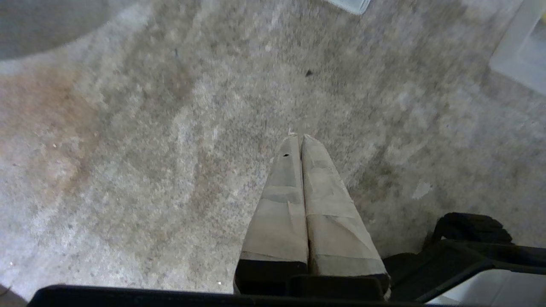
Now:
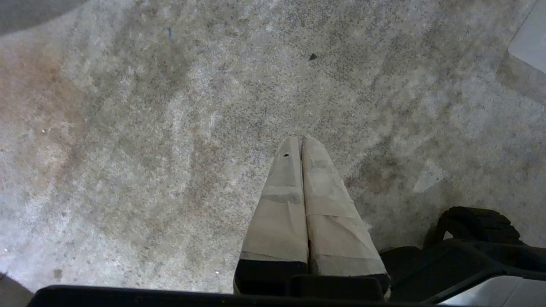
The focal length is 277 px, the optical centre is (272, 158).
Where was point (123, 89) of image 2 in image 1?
[131, 105]
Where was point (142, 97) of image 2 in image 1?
[149, 113]
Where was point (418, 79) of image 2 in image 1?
[408, 93]
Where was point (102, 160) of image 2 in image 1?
[109, 173]
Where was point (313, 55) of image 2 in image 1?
[309, 72]
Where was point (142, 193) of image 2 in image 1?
[147, 205]
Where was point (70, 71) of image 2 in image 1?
[83, 90]
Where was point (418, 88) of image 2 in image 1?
[408, 100]
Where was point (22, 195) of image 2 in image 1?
[30, 208]
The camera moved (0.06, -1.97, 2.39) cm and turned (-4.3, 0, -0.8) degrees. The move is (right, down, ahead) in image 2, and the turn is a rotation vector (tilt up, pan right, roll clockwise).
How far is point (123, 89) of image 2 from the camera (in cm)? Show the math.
Match in image 1: (131, 105)
Lens distortion: small
Corrected for the turn = (131, 105) rotated by (4.3, 0, 0.8) degrees = (129, 81)
Shift in y = 81 - 89 = -8 px, too small to triangulate
Depth ≈ 49.7 cm
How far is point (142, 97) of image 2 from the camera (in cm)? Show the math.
Match in image 1: (149, 113)
Lens distortion: small
Corrected for the turn = (149, 113) rotated by (4.3, 0, 0.8) degrees = (148, 90)
Shift in y = 90 - 97 = -7 px, too small to triangulate
Depth ≈ 49.9 cm
